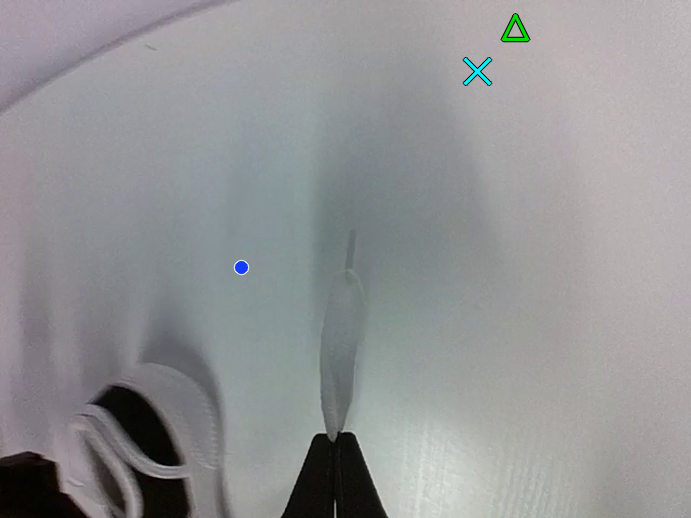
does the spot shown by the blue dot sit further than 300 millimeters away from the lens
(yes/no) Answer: No
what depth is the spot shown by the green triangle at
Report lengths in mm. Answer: About 194 millimeters
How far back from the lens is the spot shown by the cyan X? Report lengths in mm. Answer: About 198 millimeters
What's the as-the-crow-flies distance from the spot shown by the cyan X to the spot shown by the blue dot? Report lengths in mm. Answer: About 191 millimeters
